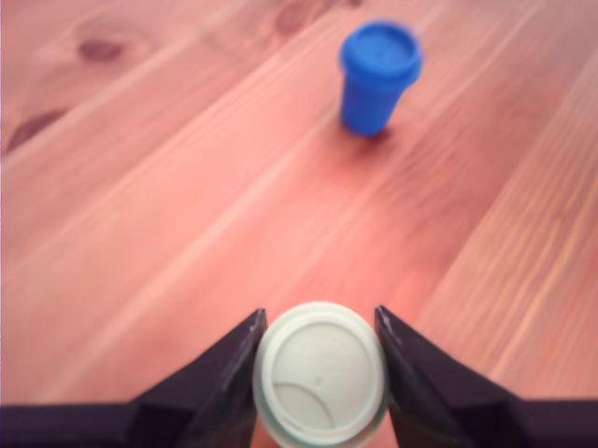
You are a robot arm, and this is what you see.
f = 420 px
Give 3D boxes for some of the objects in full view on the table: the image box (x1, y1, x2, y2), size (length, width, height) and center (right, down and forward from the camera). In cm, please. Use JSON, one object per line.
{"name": "blue plastic cup", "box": [341, 21, 422, 136], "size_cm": [3.3, 3.2, 4.3], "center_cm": [3.5, -6.3, 19.9]}

